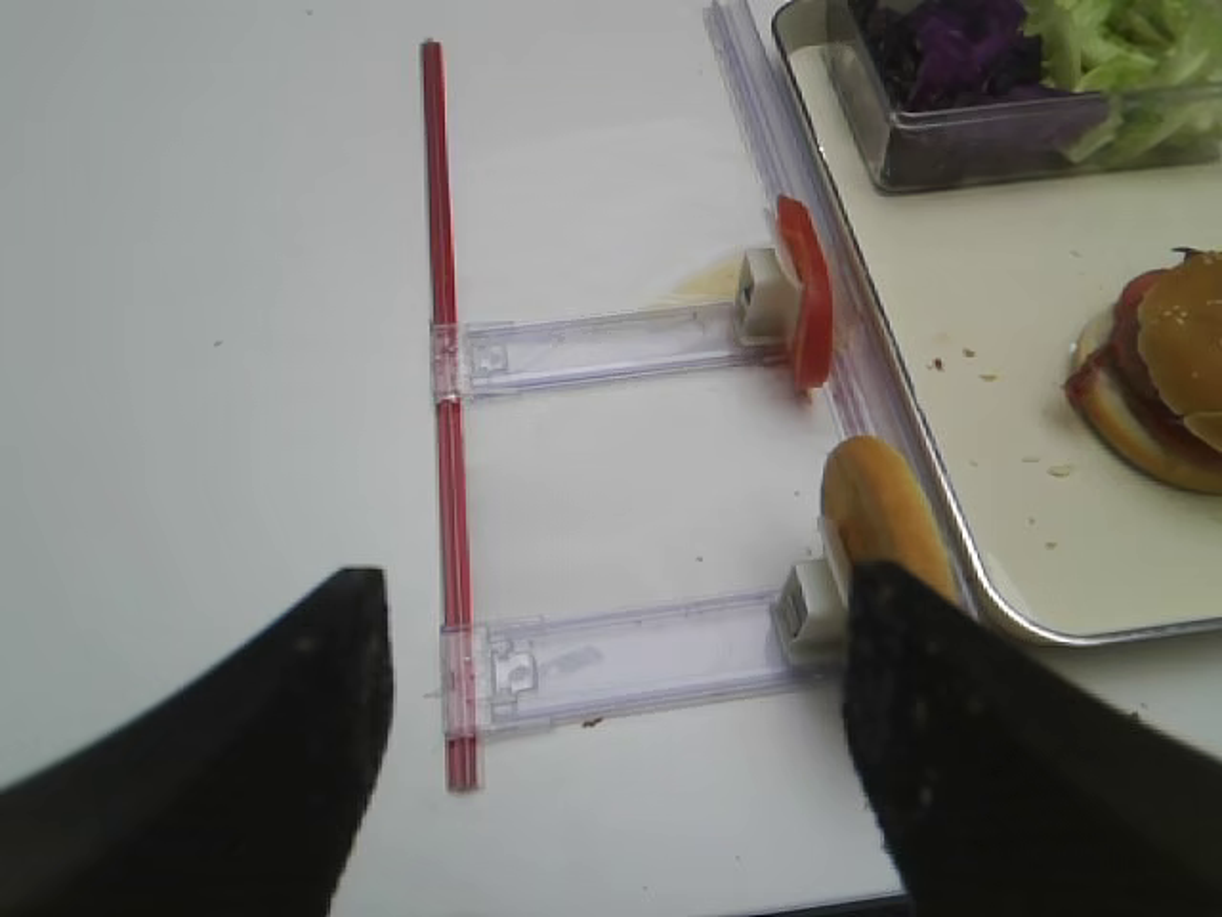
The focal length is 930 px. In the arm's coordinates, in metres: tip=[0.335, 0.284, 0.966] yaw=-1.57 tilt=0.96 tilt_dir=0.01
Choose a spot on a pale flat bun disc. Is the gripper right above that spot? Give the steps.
Pale flat bun disc: pixel (883, 505)
Spot straight below the gripper: (619, 867)
Offset right in the picture ≈ 0.072 m
Offset up in the picture ≈ 0.076 m
Picture right, in the arm's axes = (cos(yaw), sin(yaw)) = (cos(-1.57), sin(-1.57)) = (0.001, -1.000)
Picture up, in the arm's axes = (-sin(yaw), cos(yaw)) = (1.000, 0.001)
Move = offset right · picture right + offset up · picture up = 0.072 · (0.001, -1.000) + 0.076 · (1.000, 0.001) = (0.076, -0.072) m
Target = tip + move = (0.335, 0.284) + (0.076, -0.072) = (0.411, 0.212) m
Length of the move = √(0.076² + (-0.072)²) = 0.105 m
Lined up (within 0.02 m)? 0.105 ≥ 0.02, so no
